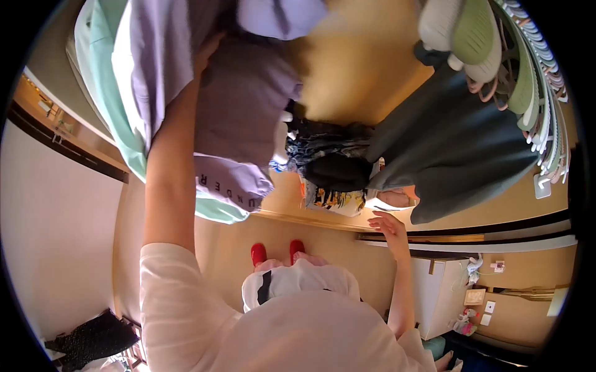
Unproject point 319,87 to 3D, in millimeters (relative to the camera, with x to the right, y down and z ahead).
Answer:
(126, -450, 747)

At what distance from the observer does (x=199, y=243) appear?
3.885ft

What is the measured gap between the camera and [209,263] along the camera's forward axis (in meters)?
1.16

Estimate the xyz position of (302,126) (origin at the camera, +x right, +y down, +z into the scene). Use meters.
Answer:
(0.059, -0.317, 0.905)

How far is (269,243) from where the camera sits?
4.692 ft

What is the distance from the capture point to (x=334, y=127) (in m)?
0.94

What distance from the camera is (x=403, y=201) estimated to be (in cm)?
80.5

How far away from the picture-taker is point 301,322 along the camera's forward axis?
23.4cm

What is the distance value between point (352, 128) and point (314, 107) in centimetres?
22.8

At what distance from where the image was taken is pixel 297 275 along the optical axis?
0.47 metres

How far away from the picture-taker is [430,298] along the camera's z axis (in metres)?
0.84

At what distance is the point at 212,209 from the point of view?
1.566ft

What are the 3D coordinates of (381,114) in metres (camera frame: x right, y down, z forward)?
(0.428, -0.358, 0.773)

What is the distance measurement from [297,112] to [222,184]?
2.230 ft
